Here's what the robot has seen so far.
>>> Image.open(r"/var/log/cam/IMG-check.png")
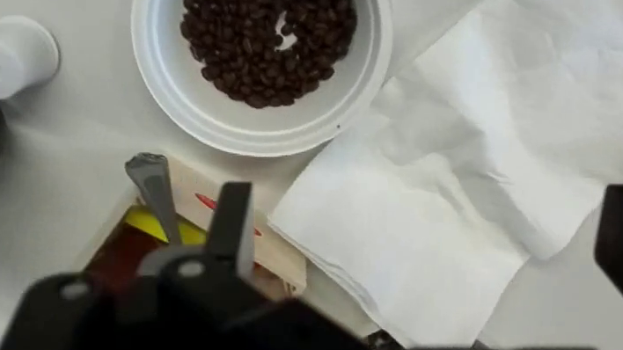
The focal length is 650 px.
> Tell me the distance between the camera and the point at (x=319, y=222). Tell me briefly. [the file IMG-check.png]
Looks like 0.460 m.
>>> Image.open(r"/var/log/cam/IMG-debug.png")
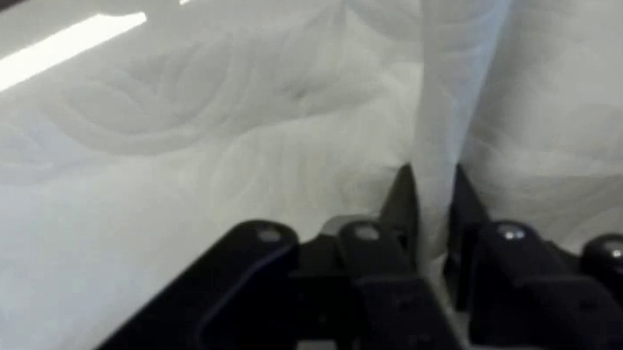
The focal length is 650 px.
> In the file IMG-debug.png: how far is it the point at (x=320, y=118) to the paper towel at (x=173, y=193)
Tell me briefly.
It's about 0.044 m.
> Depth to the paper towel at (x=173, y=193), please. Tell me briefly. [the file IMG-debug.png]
Looks like 0.173 m.
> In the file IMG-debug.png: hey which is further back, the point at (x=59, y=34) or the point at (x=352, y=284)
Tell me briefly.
the point at (x=59, y=34)
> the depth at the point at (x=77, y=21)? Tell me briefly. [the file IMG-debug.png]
I'd say 0.187 m.
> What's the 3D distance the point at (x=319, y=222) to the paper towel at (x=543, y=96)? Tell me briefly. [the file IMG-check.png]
My estimate is 0.179 m.
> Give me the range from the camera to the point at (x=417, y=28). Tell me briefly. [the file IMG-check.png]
Somewhere near 0.432 m.
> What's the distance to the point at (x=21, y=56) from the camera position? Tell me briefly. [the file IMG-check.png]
About 0.399 m.
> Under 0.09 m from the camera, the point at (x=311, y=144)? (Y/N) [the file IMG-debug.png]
N.
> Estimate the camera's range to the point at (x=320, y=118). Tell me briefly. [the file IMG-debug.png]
Close to 0.173 m.
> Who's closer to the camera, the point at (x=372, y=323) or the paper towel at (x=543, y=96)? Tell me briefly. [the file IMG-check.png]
That would be the paper towel at (x=543, y=96).
